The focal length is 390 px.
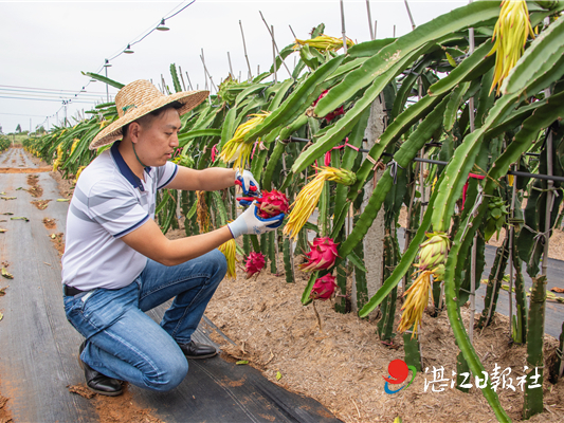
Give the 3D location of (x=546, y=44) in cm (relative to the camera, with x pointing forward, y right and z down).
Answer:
(70, 47, -29)

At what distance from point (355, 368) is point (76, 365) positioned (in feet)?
3.55

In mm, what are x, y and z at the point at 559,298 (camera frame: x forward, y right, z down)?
(2152, 1503, 473)

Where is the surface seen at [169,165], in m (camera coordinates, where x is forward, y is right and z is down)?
(1.67, -0.48, -0.20)

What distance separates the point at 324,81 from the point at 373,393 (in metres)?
0.99

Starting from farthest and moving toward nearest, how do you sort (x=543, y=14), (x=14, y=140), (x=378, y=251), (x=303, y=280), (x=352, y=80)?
(x=14, y=140)
(x=303, y=280)
(x=378, y=251)
(x=352, y=80)
(x=543, y=14)

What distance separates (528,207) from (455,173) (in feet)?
1.43

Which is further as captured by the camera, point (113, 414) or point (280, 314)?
point (280, 314)

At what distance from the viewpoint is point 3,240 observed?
321 centimetres

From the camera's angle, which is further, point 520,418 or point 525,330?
point 525,330

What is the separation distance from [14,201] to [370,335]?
5.09 metres

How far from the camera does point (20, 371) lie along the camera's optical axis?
1.48 metres

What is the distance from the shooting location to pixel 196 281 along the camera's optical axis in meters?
1.59

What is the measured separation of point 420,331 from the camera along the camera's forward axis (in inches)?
53.5

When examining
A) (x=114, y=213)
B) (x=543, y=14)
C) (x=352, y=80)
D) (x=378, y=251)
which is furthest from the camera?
(x=378, y=251)

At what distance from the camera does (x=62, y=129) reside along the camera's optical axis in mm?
8277

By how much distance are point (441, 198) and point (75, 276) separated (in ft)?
3.95

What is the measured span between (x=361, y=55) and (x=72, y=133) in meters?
5.28

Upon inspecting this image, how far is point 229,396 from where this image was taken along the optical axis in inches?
52.6

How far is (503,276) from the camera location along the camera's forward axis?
1.47 meters

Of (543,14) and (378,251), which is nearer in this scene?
(543,14)

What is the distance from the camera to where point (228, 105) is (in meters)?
2.22

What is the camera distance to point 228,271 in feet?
5.71
